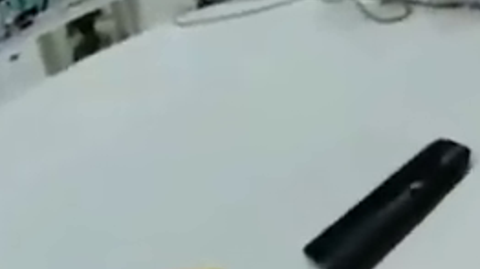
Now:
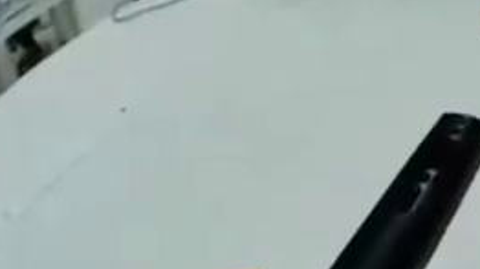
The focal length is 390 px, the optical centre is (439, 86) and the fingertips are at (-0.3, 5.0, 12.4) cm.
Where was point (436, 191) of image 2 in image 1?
[416, 197]
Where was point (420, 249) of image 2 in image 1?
[388, 240]
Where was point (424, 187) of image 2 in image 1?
[405, 194]
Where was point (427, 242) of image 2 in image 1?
[395, 236]
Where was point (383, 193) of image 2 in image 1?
[370, 193]
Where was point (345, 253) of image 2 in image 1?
[327, 232]
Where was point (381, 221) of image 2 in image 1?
[363, 214]
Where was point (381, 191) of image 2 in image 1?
[369, 191]
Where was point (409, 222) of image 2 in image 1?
[387, 218]
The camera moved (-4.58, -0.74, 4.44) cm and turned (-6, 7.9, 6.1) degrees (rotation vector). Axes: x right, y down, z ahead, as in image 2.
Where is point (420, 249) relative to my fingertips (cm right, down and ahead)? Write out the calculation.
Match in image 1: (388, 240)
Lens distortion: noticeable, but triangulation still works here
Corrected for the turn = (388, 240) rotated by (6, -7.9, -6.1) degrees = (349, 205)
Shift in x = 349 - 420 = -71 px
Pixels from centre = 349 - 439 = -90 px
Depth = (focal length × move right - pixels from centre × move ahead) / shift = (390 × (-4.58) - (-90) × 4.44) / (-71) = (-1786.2 - (-399.6)) / (-71) = -1386.6 / (-71) = 19.5 cm
Right of the camera ≈ -1.0 cm
Down from the camera ≈ 8.8 cm
From the fingertips = (right, down, depth) - fingertips = (-1.0, 8.8, 19.5) - (-0.3, 5.0, 12.4) = (-0.7, 3.8, 7.1) cm
Is that point where the fingertips would close? no
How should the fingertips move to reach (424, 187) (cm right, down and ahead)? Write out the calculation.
Match in image 1: (405, 194)
Lens distortion: small
Corrected for the turn = (405, 194) rotated by (6, -7.9, -6.1) degrees = (361, 159)
Shift in x = 361 - 424 = -63 px
Pixels from centre = 361 - 439 = -78 px
Depth = (focal length × move right - pixels from centre × move ahead) / shift = (390 × (-4.58) - (-78) × 4.44) / (-63) = (-1786.2 - (-346.32)) / (-63) = -1439.88 / (-63) = 22.9 cm
Right of the camera ≈ -0.9 cm
Down from the camera ≈ 6.1 cm
From the fingertips = (right, down, depth) - fingertips = (-0.9, 6.1, 22.9) - (-0.3, 5.0, 12.4) = (-0.6, 1.1, 10.5) cm
Is that point where the fingertips would close? no
